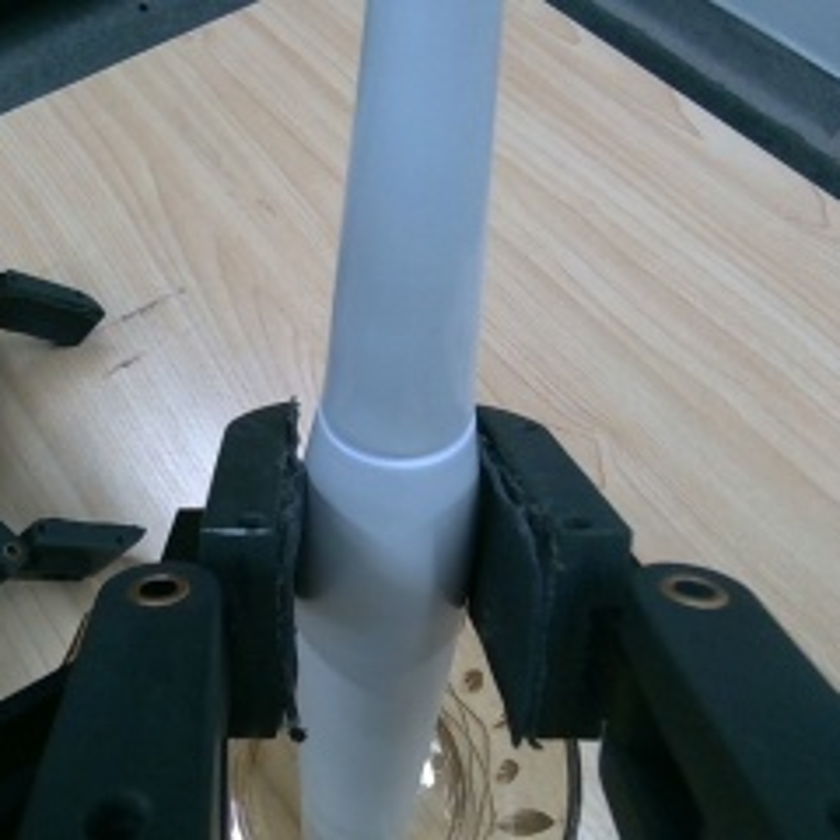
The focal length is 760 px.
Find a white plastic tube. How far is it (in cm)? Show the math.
Pixel: (393, 463)
Opposite edges: (319, 415), (469, 423)
Apparent span = √((469 − 319)² + (423 − 415)²) = 150 px
True span ≈ 1.7 cm
Distance = focal length × true span / apparent span = 760 × 1.7 / 150 = 8.6 cm
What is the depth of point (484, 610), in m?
0.091
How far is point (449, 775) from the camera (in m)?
0.224
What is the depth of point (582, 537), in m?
0.073
